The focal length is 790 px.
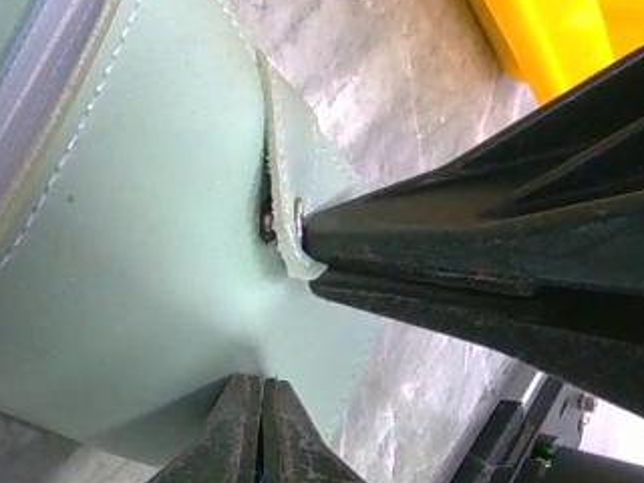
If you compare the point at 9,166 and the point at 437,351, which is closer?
the point at 9,166

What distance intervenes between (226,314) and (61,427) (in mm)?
34

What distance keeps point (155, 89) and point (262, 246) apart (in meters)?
0.04

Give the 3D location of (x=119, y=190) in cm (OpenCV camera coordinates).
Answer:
(-2.9, -0.7, 11.1)

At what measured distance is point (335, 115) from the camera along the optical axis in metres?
0.21

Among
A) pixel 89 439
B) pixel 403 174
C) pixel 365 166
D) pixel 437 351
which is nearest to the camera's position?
pixel 89 439

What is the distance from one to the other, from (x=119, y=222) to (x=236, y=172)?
0.03 meters

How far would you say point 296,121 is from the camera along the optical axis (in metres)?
0.15

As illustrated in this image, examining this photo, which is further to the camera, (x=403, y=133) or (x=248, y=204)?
(x=403, y=133)

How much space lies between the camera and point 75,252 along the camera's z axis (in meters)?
0.11

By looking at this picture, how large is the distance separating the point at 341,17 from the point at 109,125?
11.6cm

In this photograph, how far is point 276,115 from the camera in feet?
0.46

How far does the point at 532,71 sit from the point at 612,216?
16.9 cm

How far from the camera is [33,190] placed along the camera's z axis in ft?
0.32

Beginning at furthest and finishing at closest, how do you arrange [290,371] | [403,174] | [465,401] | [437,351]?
1. [465,401]
2. [437,351]
3. [403,174]
4. [290,371]

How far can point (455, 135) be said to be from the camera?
0.931 ft

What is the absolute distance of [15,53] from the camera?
0.12 meters

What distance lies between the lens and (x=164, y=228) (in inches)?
4.72

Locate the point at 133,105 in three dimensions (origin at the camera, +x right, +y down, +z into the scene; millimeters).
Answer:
(-27, -19, 111)

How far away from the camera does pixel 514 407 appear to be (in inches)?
15.22

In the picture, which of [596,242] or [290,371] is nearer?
[596,242]

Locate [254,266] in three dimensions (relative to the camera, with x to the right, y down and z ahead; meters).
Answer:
(-0.012, 0.005, 0.141)

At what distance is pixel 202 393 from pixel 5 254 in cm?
5.1
